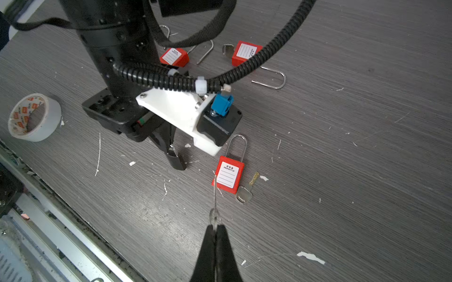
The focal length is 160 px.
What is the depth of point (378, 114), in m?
0.248
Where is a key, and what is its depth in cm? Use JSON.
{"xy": [244, 196], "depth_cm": 24.3}
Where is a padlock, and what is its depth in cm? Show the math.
Location: (229, 168)
Edge pixels: (219, 159), (243, 166)
Span in the image = √((243 − 219)² + (166 − 159)²) = 25 px
True span ≈ 3.8 cm
Depth = focal length × true span ÷ span in the image = 160 × 3.8 ÷ 25 = 24.3 cm
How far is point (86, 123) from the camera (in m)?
0.323
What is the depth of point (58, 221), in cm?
28.5
